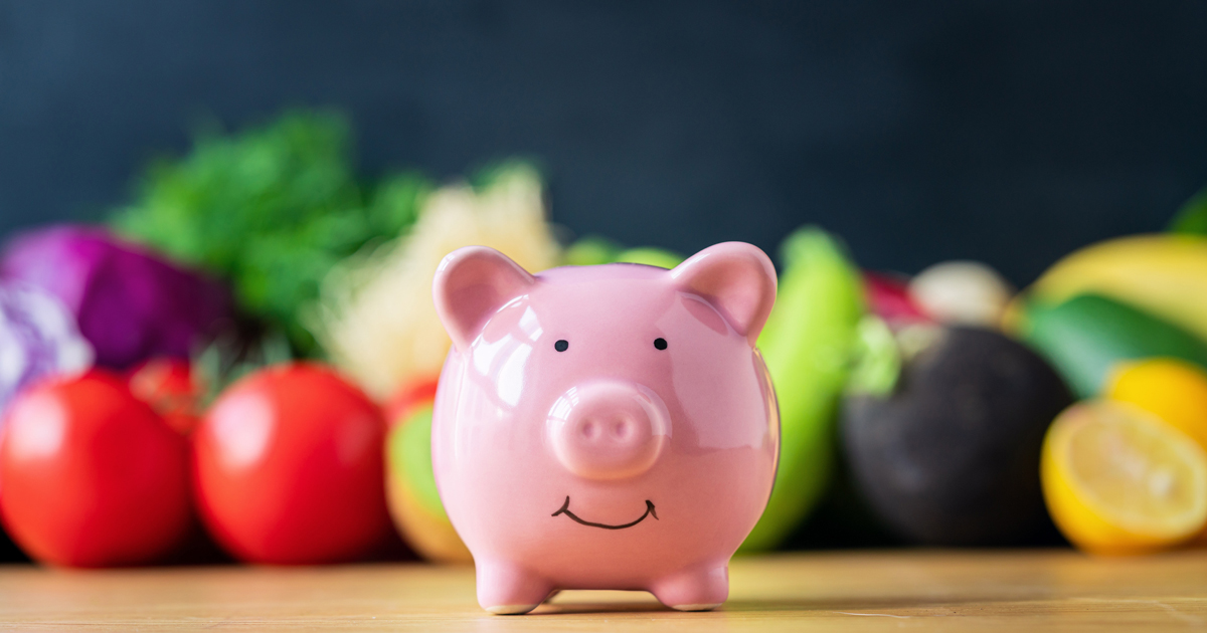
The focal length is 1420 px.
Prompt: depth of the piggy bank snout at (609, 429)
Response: About 35.6 centimetres.

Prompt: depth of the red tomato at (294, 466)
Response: About 52.2 centimetres.

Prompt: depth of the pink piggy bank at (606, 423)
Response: About 35.6 centimetres.

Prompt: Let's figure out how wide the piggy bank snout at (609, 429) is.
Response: I'd say 3.0 centimetres.

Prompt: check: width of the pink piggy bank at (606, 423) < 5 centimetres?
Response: No

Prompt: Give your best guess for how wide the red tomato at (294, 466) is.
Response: 7.6 centimetres

